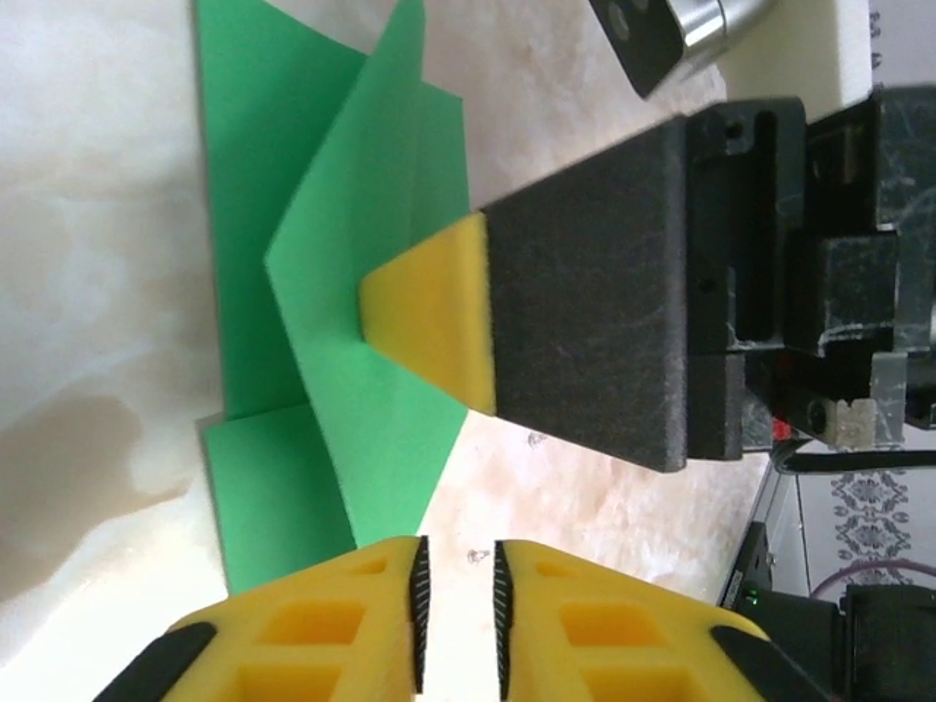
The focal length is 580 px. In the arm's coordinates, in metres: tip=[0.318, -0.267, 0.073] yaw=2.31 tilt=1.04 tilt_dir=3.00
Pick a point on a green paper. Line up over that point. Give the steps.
Green paper: pixel (391, 427)
Where the gripper would land: (256, 526)
Error right in the image ≈ 0.038 m
Error up in the image ≈ 0.022 m
Image right, in the arm's axes = (cos(yaw), sin(yaw)) = (cos(2.31), sin(2.31)) = (-0.674, 0.739)
Image up, in the arm's axes = (-sin(yaw), cos(yaw)) = (-0.739, -0.674)
Move = error right · image right + error up · image up = 0.038 · (-0.674, 0.739) + 0.022 · (-0.739, -0.674) = (-0.042, 0.013) m
Goal = tip + move = (0.318, -0.267) + (-0.042, 0.013) = (0.276, -0.254) m
Distance to move = √((-0.042)² + 0.013²) = 0.044 m
Lined up before moving (within 0.02 m)? 0.044 ≥ 0.02, so no
